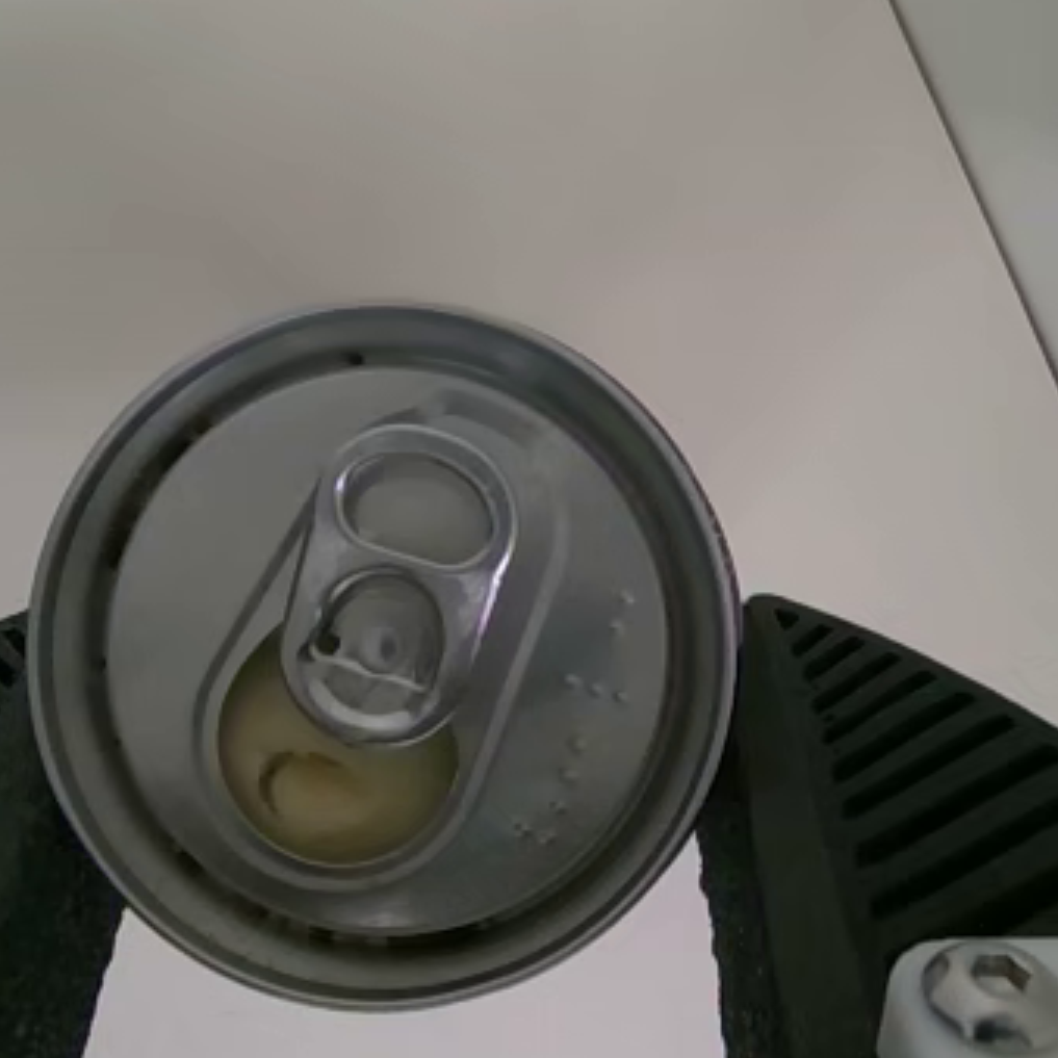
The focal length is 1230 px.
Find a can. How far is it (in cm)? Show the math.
Location: (388, 597)
Endpoints: (32, 655), (734, 655)
Size in the image = 734 - 32 = 702 px
Physical size ≈ 5.6 cm
Depth = focal length × physical size / size in the image = 1230 × 5.6 / 702 = 9.8 cm
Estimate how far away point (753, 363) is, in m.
0.24
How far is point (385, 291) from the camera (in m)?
0.23
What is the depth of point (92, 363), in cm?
23.4
